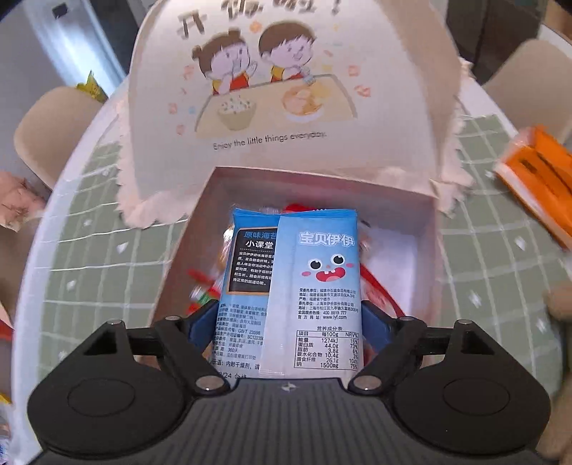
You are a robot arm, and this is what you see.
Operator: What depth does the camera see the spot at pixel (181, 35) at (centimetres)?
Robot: 20
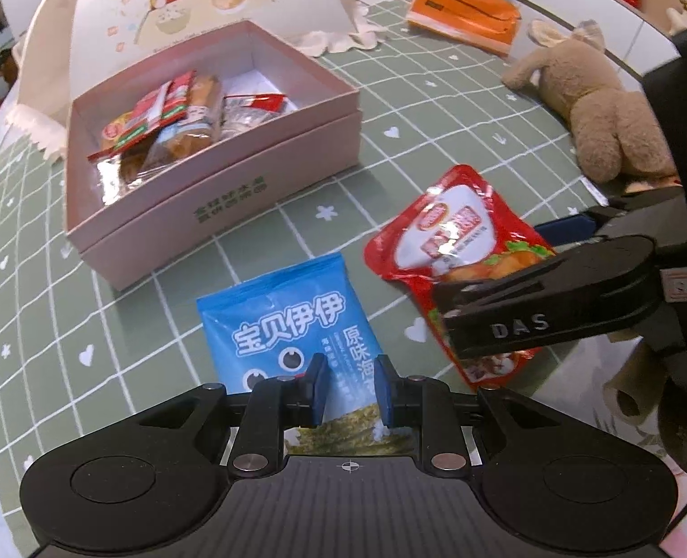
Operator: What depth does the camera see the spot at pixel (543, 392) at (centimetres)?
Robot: 17
